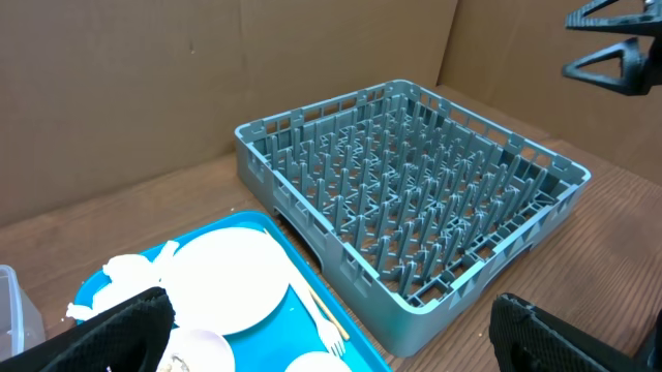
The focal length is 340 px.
To bring the round white plate at (223, 280) to the horizontal middle of the image, push it to the right.
To line up with the tray at (281, 337), the gripper should sidestep left.
In this shot, the vertical image direction of the round white plate at (223, 280) with respect to the tray at (281, 337) is up.
